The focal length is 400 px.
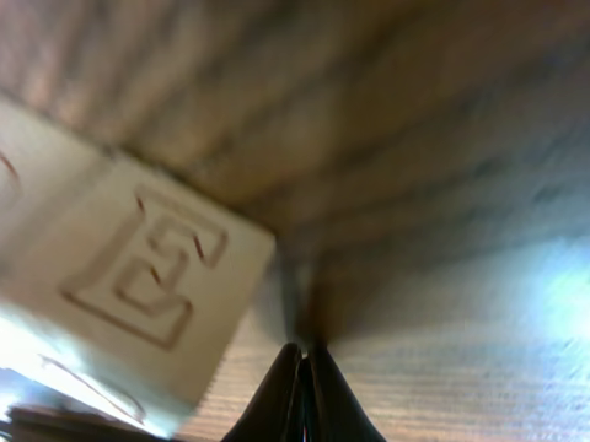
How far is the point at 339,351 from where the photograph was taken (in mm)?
90

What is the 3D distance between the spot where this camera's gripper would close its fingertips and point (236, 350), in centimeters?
2.2

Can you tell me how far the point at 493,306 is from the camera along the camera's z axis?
0.209ft

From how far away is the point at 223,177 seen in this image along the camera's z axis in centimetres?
6.3

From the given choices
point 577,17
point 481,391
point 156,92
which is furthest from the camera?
point 481,391

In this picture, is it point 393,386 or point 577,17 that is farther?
point 393,386

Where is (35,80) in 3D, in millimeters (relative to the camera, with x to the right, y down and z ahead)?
(-40, -22, 61)

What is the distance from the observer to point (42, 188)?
59 millimetres

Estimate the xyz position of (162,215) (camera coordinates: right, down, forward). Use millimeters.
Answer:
(-21, -1, 63)

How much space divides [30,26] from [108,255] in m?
0.033

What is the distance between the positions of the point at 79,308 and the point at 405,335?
2.24 inches

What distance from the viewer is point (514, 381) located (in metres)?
0.076

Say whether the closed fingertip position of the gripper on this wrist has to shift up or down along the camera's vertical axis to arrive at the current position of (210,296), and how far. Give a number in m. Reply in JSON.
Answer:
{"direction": "up", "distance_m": 0.023}

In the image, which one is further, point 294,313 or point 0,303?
point 294,313

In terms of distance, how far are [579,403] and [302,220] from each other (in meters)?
0.065

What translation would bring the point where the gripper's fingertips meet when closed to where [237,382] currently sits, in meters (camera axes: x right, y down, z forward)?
(-0.020, 0.016, 0.030)

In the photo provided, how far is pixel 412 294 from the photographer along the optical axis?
0.223 feet

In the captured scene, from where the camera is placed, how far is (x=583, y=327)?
60mm

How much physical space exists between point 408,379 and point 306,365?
0.98 inches

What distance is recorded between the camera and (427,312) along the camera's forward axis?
0.070 meters

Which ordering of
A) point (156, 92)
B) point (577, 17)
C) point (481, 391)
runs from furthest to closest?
point (481, 391) > point (156, 92) > point (577, 17)

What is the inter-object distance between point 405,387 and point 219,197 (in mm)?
63

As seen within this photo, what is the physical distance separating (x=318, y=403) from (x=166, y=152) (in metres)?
0.047

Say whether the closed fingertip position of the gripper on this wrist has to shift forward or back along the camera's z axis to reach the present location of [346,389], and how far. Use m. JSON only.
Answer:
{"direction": "back", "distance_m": 0.026}

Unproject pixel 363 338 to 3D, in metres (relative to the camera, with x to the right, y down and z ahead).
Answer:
(0.014, 0.024, 0.083)

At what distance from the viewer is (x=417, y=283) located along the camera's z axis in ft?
0.215
